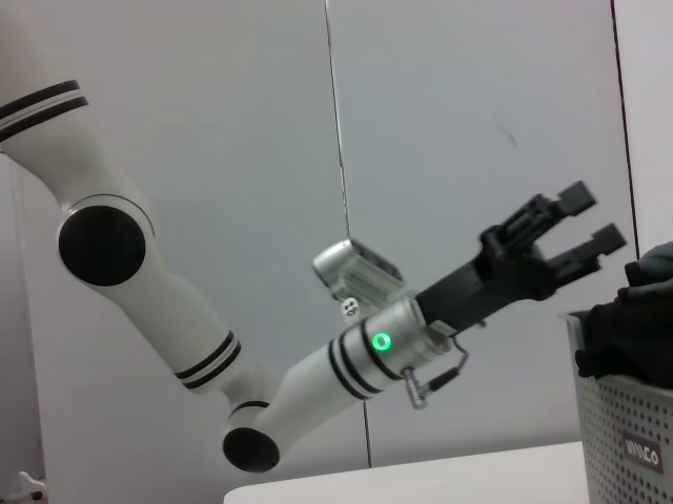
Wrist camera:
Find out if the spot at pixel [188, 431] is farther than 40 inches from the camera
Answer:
no
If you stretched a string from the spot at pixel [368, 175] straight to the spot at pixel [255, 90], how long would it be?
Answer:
7.0 inches
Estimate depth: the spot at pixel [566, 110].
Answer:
34.0 inches
